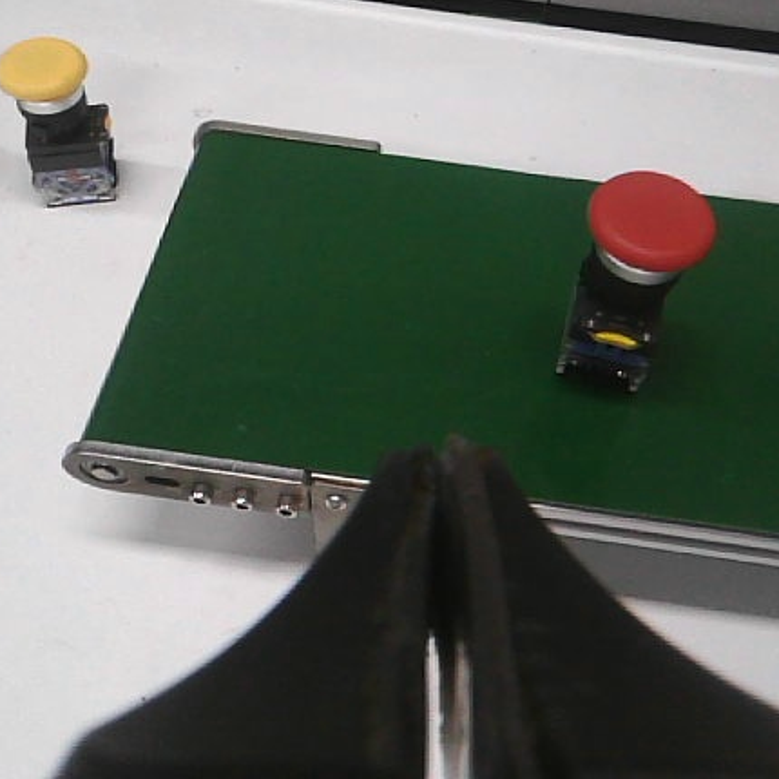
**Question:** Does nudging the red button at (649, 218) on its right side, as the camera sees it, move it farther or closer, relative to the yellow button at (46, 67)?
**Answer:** closer

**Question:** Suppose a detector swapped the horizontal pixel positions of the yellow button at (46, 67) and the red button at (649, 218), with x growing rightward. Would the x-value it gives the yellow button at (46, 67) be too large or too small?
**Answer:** too large

